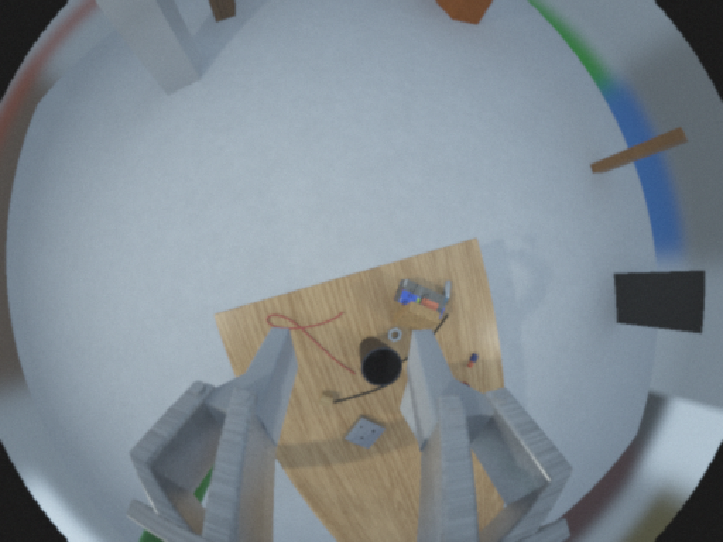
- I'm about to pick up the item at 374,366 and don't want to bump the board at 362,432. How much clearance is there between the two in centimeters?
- approx. 13 cm
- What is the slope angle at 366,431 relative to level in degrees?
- approx. 1 degree
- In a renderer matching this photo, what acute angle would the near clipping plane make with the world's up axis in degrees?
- approx. 83 degrees
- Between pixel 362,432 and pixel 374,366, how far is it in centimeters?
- approx. 17 cm
